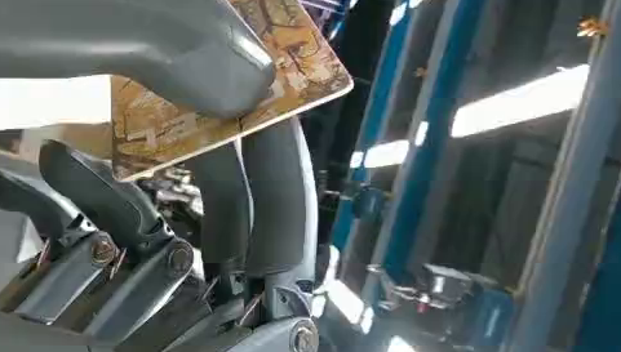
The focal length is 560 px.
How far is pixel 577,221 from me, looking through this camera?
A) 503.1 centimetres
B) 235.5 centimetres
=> B
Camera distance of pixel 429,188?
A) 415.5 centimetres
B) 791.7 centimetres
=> A
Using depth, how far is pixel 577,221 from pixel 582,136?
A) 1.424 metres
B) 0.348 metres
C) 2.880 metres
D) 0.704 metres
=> B
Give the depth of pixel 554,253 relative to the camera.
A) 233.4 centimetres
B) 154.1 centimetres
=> A
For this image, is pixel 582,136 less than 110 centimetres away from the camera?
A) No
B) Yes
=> A
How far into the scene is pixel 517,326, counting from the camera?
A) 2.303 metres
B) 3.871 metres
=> A
